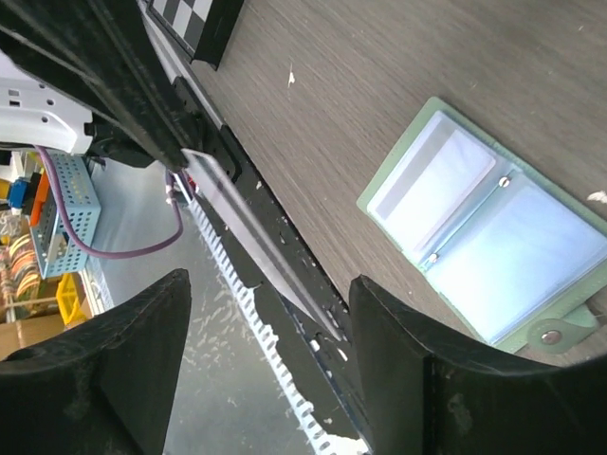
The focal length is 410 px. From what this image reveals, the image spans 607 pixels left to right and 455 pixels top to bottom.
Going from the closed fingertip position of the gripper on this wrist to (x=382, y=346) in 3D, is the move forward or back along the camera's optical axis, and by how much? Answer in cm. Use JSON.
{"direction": "back", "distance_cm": 5.4}

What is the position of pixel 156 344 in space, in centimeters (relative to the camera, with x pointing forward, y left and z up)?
(9.6, 3.5, -2.8)

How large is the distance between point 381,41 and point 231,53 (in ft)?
0.71

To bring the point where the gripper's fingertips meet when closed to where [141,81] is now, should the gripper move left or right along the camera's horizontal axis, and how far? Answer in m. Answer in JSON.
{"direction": "left", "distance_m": 0.037}

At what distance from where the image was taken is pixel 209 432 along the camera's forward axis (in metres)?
0.54

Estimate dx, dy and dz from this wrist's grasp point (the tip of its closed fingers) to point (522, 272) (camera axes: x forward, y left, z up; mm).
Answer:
(114, -148, -11)

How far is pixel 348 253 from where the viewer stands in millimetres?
368

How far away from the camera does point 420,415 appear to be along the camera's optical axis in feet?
0.23

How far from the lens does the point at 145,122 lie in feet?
0.42

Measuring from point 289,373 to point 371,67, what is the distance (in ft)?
0.99

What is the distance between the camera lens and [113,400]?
70 millimetres

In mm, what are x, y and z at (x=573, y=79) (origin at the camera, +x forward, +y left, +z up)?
(247, -157, 86)

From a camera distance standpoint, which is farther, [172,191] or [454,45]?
[172,191]

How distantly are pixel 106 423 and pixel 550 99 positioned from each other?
0.933 ft

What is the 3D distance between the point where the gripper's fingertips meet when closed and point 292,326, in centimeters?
28.1

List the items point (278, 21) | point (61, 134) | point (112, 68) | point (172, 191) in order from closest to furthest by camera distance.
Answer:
point (112, 68) < point (61, 134) < point (278, 21) < point (172, 191)

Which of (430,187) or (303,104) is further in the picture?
(303,104)

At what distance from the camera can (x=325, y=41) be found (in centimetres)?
37.9

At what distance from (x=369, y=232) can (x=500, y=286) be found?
0.11 m

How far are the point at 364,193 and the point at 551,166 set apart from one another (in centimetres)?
13.4

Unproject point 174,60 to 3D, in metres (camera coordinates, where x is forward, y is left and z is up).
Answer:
(0.582, 0.188, 0.243)

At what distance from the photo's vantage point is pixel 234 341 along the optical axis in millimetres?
490

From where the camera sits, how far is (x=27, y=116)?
0.37 metres

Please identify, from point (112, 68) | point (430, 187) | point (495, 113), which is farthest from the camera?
point (430, 187)

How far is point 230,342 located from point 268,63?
32.5 centimetres

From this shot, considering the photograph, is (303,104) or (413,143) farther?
(303,104)

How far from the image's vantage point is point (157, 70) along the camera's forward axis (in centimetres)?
12.4
